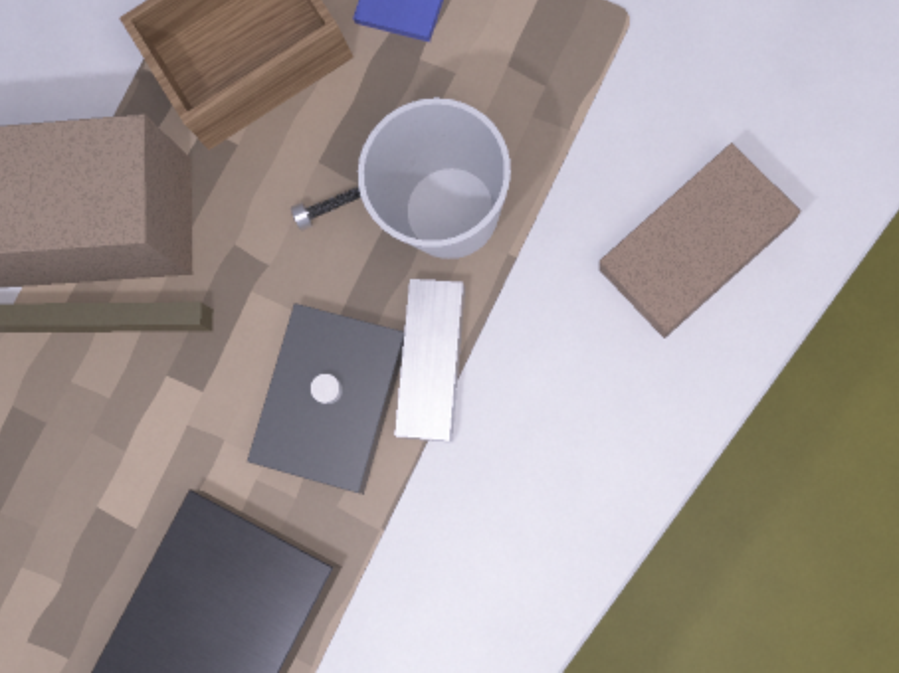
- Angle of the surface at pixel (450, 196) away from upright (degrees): 90
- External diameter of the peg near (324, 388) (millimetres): 15
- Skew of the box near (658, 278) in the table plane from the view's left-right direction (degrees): 41
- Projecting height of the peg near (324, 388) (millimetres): 9
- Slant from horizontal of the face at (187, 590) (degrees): 0
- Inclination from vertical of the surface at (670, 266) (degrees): 90
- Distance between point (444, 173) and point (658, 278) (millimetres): 134
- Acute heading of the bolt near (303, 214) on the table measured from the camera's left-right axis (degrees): 22
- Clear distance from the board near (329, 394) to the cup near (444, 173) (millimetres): 44
